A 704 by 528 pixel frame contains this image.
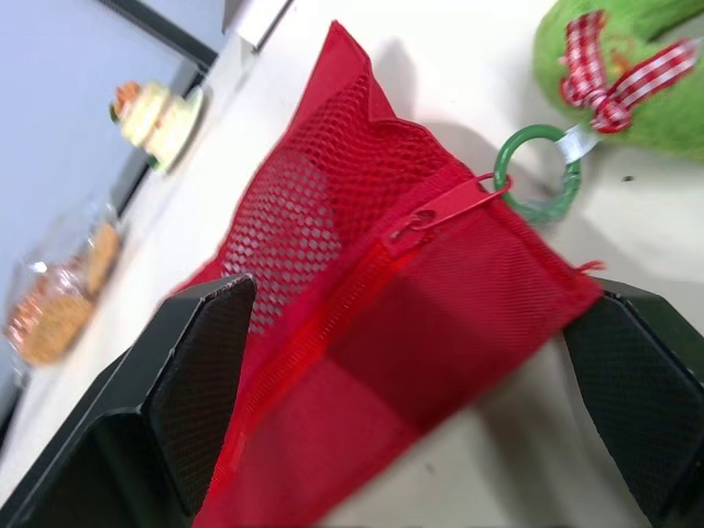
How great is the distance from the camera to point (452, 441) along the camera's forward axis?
0.097 metres

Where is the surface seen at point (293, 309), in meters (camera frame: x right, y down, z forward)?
(-0.019, 0.014, 0.131)

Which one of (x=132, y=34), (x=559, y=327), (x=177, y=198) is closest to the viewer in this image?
(x=559, y=327)

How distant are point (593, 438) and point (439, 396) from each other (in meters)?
0.032

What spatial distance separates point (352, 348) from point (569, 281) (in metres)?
0.053

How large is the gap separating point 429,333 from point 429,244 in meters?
0.021

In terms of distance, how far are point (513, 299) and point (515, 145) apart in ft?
0.123

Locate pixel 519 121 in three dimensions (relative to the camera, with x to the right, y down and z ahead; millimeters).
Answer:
(45, -39, 118)

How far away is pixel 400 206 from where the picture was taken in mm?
115

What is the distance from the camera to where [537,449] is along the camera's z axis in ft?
0.286

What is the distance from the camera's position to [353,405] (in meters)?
0.107

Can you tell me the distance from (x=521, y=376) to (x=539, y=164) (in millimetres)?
51

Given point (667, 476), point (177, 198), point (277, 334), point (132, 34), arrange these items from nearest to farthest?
point (667, 476) → point (277, 334) → point (177, 198) → point (132, 34)

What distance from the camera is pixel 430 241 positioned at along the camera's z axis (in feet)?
0.333

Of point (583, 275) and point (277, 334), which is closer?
point (583, 275)

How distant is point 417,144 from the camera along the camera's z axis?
0.427 feet

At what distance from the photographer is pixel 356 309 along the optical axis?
0.109 m

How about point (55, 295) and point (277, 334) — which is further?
point (55, 295)

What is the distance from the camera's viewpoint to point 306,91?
0.185 metres

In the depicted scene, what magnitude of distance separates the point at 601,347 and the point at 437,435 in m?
0.041

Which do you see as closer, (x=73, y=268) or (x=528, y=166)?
(x=528, y=166)

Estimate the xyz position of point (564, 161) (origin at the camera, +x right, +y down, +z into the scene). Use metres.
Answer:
(0.049, -0.024, 0.101)

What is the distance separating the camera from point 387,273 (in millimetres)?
105
